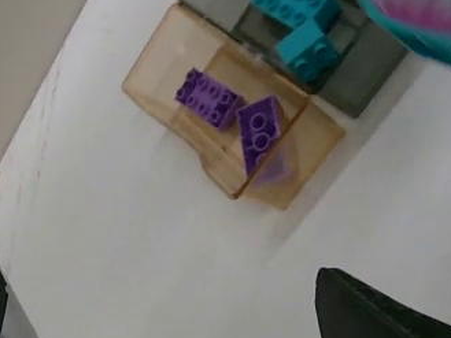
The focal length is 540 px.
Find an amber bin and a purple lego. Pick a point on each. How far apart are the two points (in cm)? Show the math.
Amber bin: pixel (187, 43), depth ≈ 43.7 cm
Purple lego: pixel (202, 92), depth ≈ 43.5 cm
Offset in the image plane ≈ 4.3 cm
Depth offset = 43.7 - 43.5 = 0.2 cm
Total distance = √(offset in the image plane² + depth offset²) = √(4.3² + 0.2²) = 4.3 cm
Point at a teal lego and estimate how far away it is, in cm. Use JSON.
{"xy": [292, 2], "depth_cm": 39.0}
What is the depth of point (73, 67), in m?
0.59
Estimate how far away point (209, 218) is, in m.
0.43
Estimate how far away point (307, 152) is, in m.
0.36
